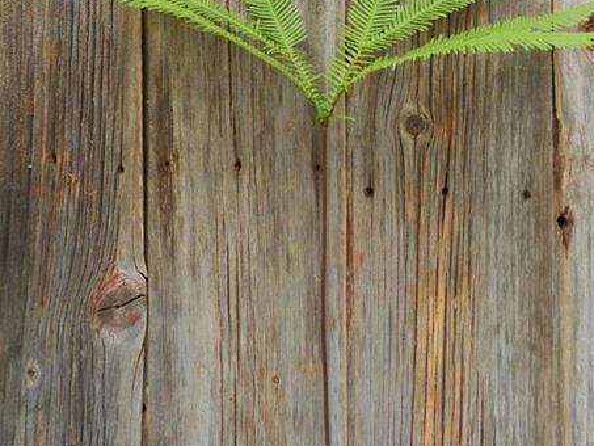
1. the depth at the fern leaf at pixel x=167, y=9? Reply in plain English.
The fern leaf at pixel x=167, y=9 sits 1.057 m from the camera.
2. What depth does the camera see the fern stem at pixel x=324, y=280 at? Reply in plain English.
In this image, the depth of the fern stem at pixel x=324, y=280 is roughly 1.124 m.
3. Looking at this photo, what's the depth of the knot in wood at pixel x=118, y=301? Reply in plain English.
Looking through the camera, the knot in wood at pixel x=118, y=301 is about 1.126 m away.
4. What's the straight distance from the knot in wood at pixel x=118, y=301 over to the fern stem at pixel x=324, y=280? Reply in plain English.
Measured in 3D, the distance from the knot in wood at pixel x=118, y=301 to the fern stem at pixel x=324, y=280 is 0.183 m.
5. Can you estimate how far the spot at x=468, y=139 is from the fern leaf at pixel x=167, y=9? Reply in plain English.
The distance separating the fern leaf at pixel x=167, y=9 and the spot at x=468, y=139 is roughly 0.294 m.
